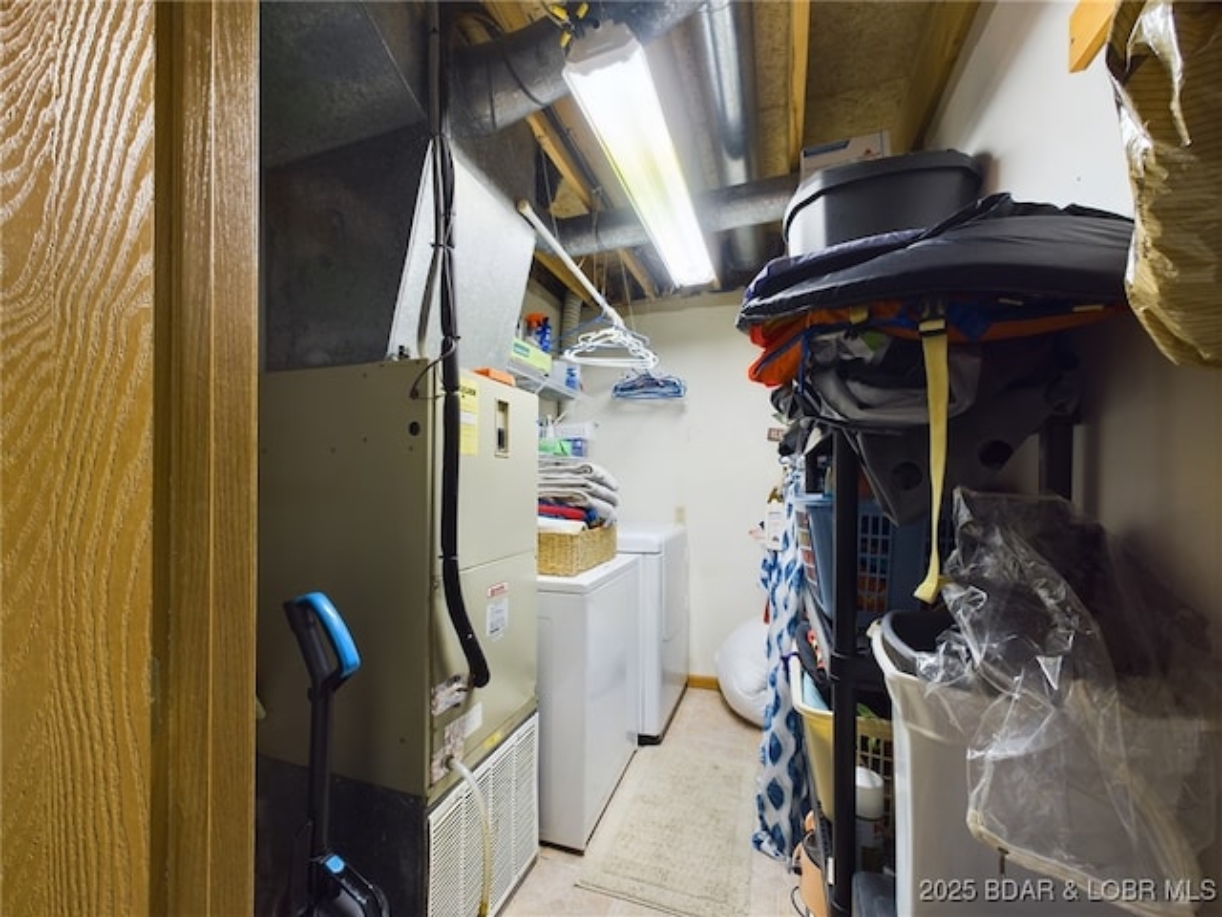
The distance separating the folded towel seen at (577, 469) and the wicker basket seen at (575, 551) is roughly 1 foot.
Checking the clothes dryer seen at (585, 696) against the folded towel seen at (577, 469), the farther from the camera turns out to be the folded towel.
The depth of the wicker basket is 7 feet.
